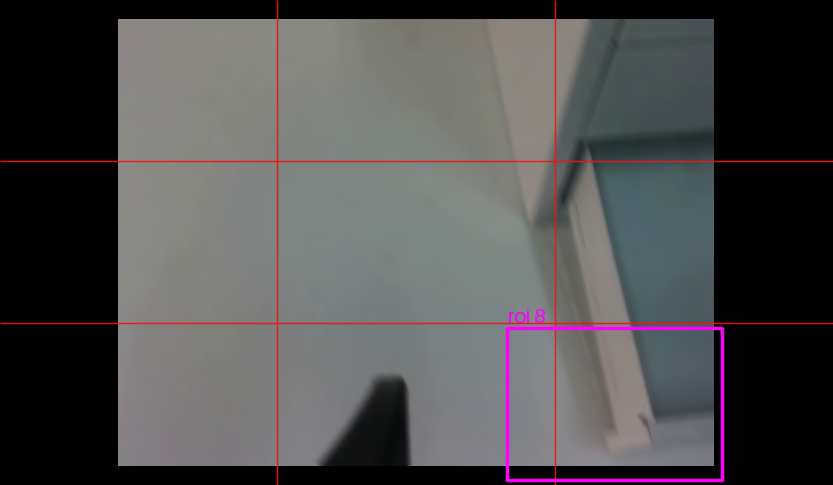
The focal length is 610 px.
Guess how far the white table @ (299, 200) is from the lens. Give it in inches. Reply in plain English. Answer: Roughly 18.5 inches.
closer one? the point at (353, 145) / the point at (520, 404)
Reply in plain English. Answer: Pretty sure it's the point at (520, 404).
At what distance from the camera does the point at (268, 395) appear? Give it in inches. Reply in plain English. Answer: 15.5 inches.
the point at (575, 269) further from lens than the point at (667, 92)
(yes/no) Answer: Yes
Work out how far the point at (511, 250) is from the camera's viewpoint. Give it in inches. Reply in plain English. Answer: Close to 17.5 inches.
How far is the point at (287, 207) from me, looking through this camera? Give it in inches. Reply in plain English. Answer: 18.4 inches.
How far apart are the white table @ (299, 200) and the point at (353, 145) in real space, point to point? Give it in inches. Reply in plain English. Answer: Approximately 2.6 inches.
